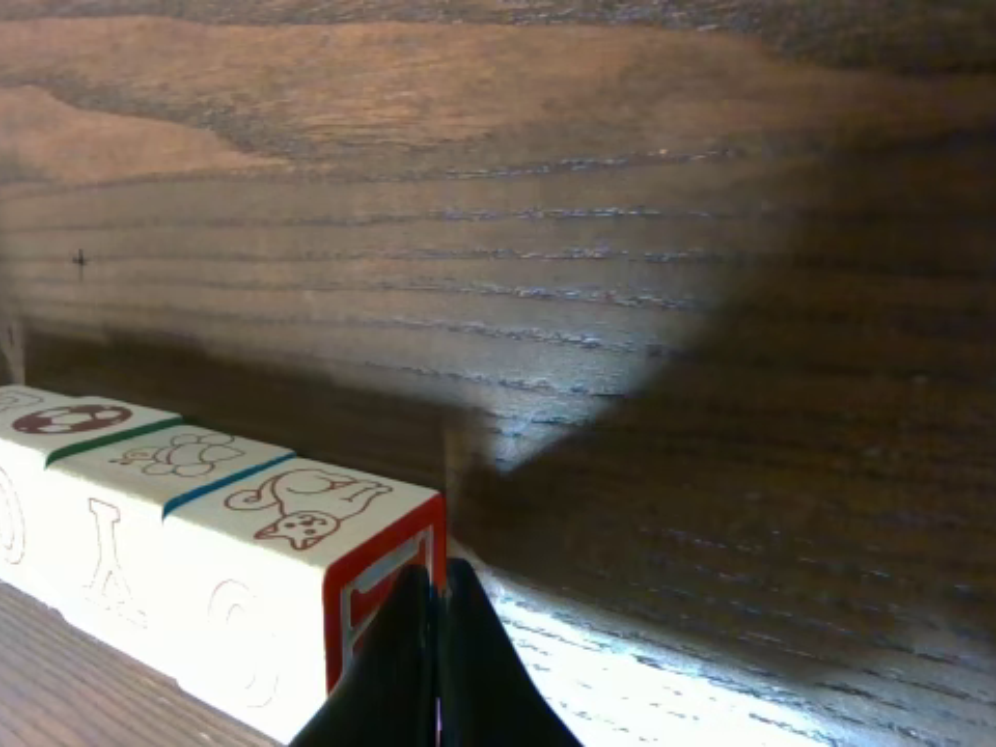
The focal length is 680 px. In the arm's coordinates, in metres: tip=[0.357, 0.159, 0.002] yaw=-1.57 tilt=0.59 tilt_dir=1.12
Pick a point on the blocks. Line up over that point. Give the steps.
Blocks: at (121, 517)
Going straight down, the gripper lands at: (464, 580)
Gap right in the picture ≈ -0.043 m
Gap up in the picture ≈ 0.011 m
Picture right, in the arm's axes = (cos(yaw), sin(yaw)) = (cos(-1.57), sin(-1.57)) = (0.001, -1.000)
Picture up, in the arm's axes = (-sin(yaw), cos(yaw)) = (1.000, 0.001)
Move = gap right × picture right + gap up × picture up = -0.043 × (0.001, -1.000) + 0.011 × (1.000, 0.001) = (0.011, 0.043) m
Target = tip + move = (0.357, 0.159) + (0.011, 0.043) = (0.368, 0.202) m
Length of the move = √(0.011² + 0.043²) = 0.044 m
Lined up before the move (within 0.02 m)? 0.044 ≥ 0.02, so no
